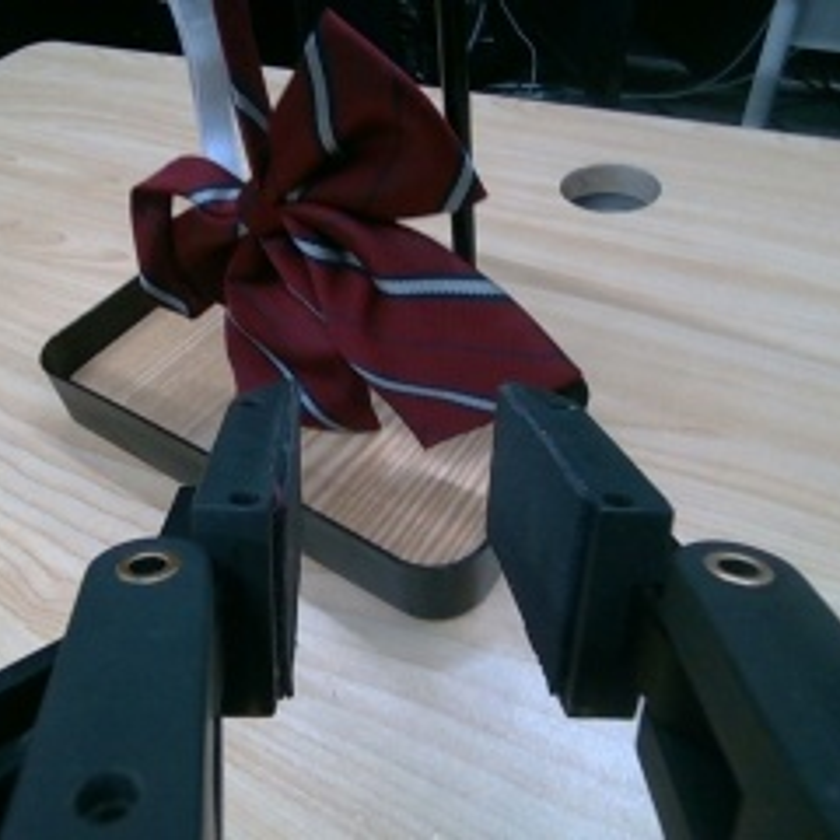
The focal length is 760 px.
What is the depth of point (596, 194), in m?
0.414
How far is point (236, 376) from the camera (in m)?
0.283
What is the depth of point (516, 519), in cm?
9.5
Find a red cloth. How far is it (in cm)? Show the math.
Position in the image: (365, 313)
Endpoints: (231, 77), (420, 444)
Span in pixels = √((420 − 231)² + (444 − 77)²) = 413 px
Physical span ≈ 12.5 cm
Depth = focal length × physical span / span in pixels = 760 × 12.5 / 413 = 23.0 cm
